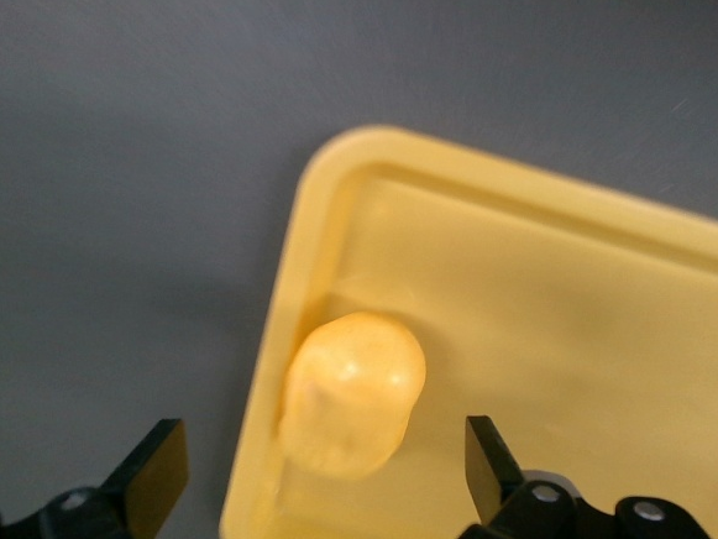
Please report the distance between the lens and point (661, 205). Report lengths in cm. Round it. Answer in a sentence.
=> In this image, the depth of point (661, 205) is roughly 23 centimeters.
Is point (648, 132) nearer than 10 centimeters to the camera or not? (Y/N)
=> N.
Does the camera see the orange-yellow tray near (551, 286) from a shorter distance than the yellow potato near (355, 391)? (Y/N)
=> N.
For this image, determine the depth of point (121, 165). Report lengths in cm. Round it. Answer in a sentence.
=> The distance from the camera to point (121, 165) comes out to 24 centimeters.
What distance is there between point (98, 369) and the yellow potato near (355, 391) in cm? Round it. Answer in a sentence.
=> Point (98, 369) and the yellow potato near (355, 391) are 16 centimeters apart.
